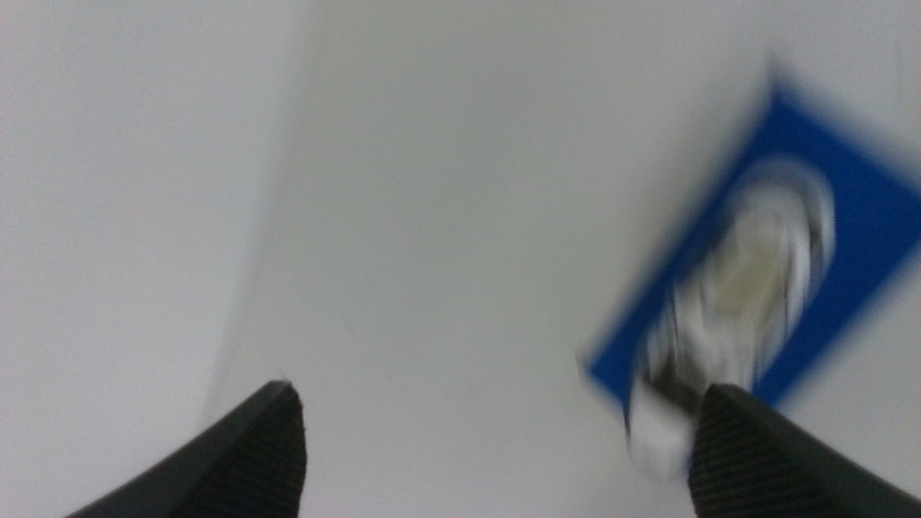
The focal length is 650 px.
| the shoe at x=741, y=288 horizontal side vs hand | Right |
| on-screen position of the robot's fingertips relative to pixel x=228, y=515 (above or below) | Above |
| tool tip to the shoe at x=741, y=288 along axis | 167 mm |
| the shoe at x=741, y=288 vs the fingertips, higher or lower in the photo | Higher |
